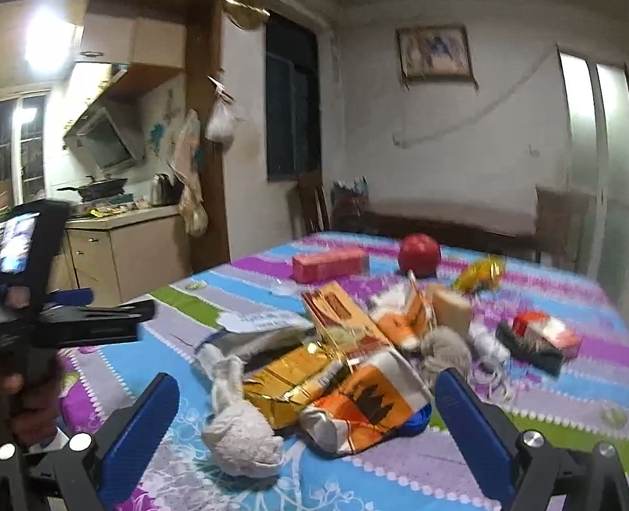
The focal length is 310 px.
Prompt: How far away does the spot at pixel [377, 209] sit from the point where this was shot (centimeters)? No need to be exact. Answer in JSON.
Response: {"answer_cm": 148}

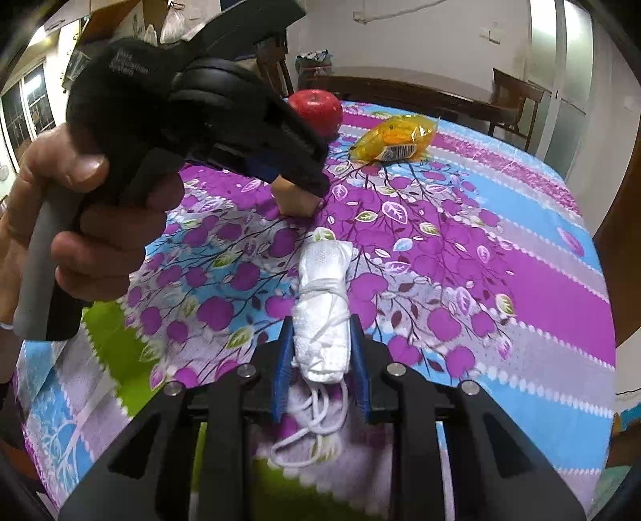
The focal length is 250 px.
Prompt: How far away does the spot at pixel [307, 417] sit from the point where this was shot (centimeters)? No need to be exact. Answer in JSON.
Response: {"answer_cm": 10}

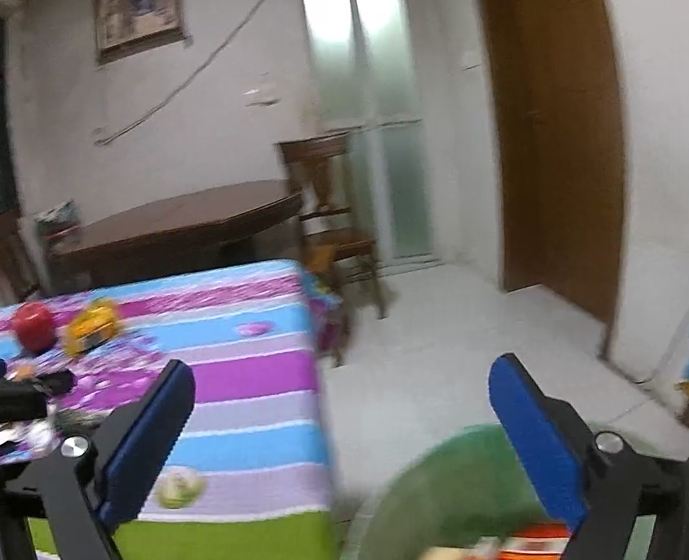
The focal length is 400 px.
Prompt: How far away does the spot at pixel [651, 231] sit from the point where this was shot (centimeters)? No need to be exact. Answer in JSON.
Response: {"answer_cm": 96}

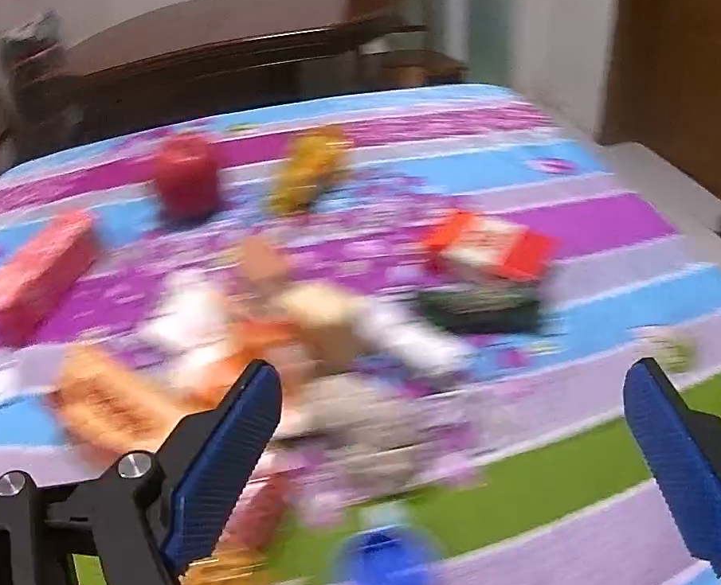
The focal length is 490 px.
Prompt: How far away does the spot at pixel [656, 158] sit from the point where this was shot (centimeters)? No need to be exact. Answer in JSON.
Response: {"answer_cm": 184}

